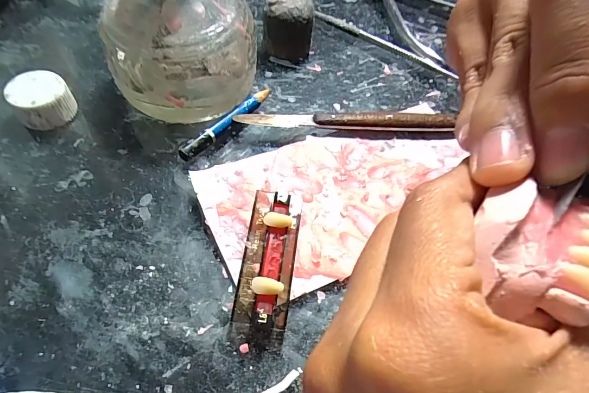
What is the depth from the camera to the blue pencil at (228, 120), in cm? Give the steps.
Edge pixels: (180, 157), (270, 91)
Actual span across the view ≈ 6.0 cm
Apparent span = √((270 - 180)² + (157 - 91)²) = 112 px
Focal length ≈ 350 px
Depth = focal length × actual span / apparent span = 350 × 6.0 / 112 = 18.8 cm
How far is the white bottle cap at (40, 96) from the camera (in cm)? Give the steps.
Edge pixels: (5, 100), (76, 100)
Actual span across the view ≈ 3.7 cm
Apparent span = 76 - 5 = 71 px
Depth = focal length × actual span / apparent span = 350 × 3.7 / 71 = 18.2 cm
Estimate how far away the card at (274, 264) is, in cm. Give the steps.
Edge pixels: (278, 191), (252, 349)
Actual span across the view ≈ 6.7 cm
Apparent span = √((278 - 252)² + (349 - 191)²) = 160 px
Depth = focal length × actual span / apparent span = 350 × 6.7 / 160 = 14.7 cm
